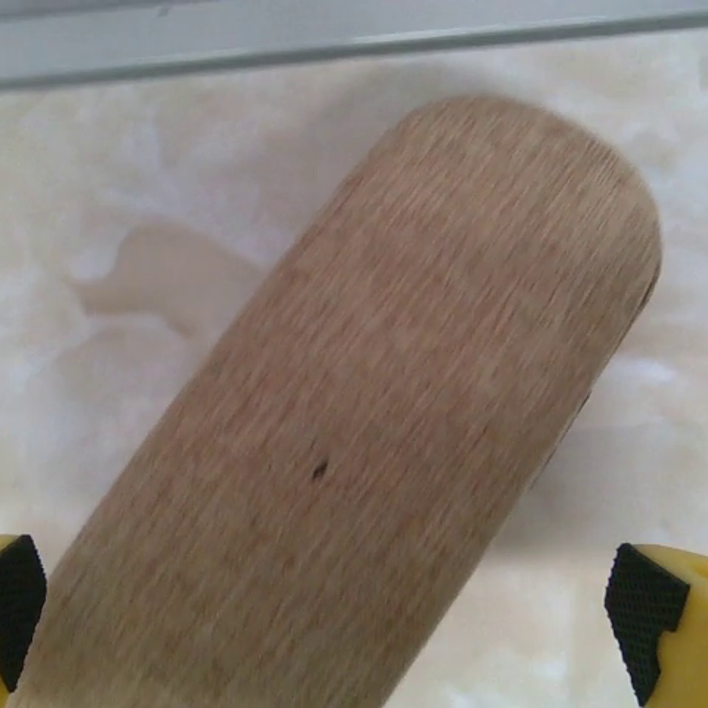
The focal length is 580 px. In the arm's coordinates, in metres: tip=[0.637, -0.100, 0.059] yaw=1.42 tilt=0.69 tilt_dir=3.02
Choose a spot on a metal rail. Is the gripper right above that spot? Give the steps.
Metal rail: pixel (301, 37)
Going straight down, the gripper lands at: (325, 570)
Error right in the image ≈ -0.008 m
Error up in the image ≈ 0.129 m
Image right, in the arm's axes = (cos(yaw), sin(yaw)) = (cos(1.42), sin(1.42)) = (0.150, 0.989)
Image up, in the arm's axes = (-sin(yaw), cos(yaw)) = (-0.989, 0.150)
Move = error right × image right + error up × image up = -0.008 × (0.150, 0.989) + 0.129 × (-0.989, 0.150) = (-0.129, 0.011) m
New position = tip + move = (0.637, -0.100) + (-0.129, 0.011) = (0.508, -0.089) m
Distance to move = √((-0.129)² + 0.011²) = 0.129 m
Lined up (within 0.02 m)? 0.129 ≥ 0.02, so no
